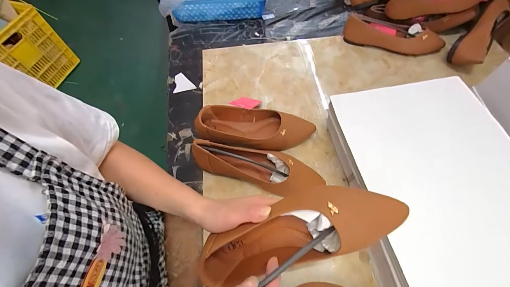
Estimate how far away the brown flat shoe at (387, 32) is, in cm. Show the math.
Opposite edges: (344, 26), (442, 48)
Physical size across the view ≈ 26.6 cm
Apparent size = √((442 − 344)² + (48 − 26)²) = 100 px
Focal length ≈ 230 px
Depth = focal length × physical size ÷ apparent size = 230 × 26.6 ÷ 100 = 61.2 cm
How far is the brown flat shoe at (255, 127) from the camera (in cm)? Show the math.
Opposite edges: (194, 121), (311, 135)
Physical size across the view ≈ 24.8 cm
Apparent size = √((311 − 194)² + (135 − 121)²) = 118 px
Depth = focal length × physical size ÷ apparent size = 230 × 24.8 ÷ 118 = 48.3 cm
